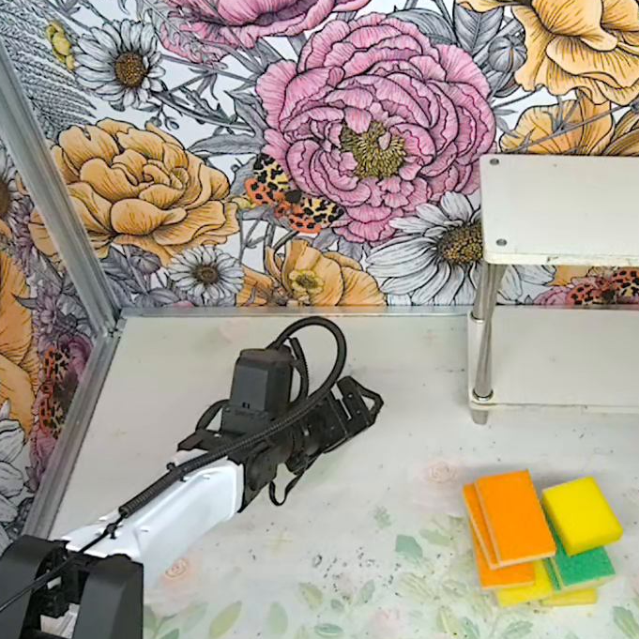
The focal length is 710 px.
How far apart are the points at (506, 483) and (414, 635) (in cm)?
21.9
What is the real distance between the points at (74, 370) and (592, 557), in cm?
88.0
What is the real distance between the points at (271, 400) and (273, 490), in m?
0.100
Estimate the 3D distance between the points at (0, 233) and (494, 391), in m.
0.723
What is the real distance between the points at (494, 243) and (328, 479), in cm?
42.5
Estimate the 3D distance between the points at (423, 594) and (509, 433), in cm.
28.7
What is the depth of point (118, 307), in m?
1.283
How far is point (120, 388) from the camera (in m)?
1.148
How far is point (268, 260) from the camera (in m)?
1.210
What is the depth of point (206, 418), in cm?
72.4
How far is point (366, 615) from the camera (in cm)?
90.1
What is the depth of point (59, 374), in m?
1.139
